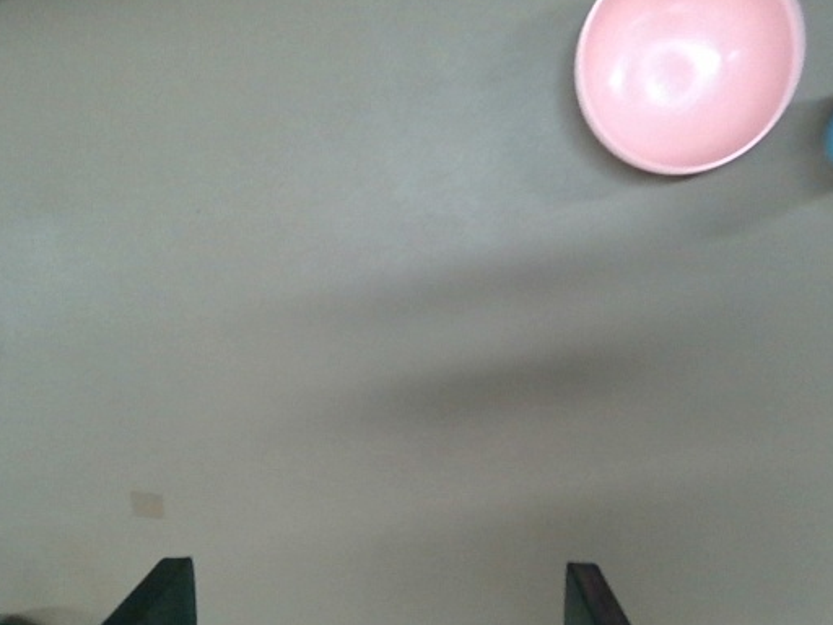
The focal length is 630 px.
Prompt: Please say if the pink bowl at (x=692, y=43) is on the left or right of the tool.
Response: Right.

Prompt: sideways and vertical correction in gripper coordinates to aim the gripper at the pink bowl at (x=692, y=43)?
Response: 19.3 centimeters to the right, 23.3 centimeters up.

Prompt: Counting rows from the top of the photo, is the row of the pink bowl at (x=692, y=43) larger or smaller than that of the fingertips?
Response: Smaller.

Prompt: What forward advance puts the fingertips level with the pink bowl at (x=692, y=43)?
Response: 28.6 centimeters.

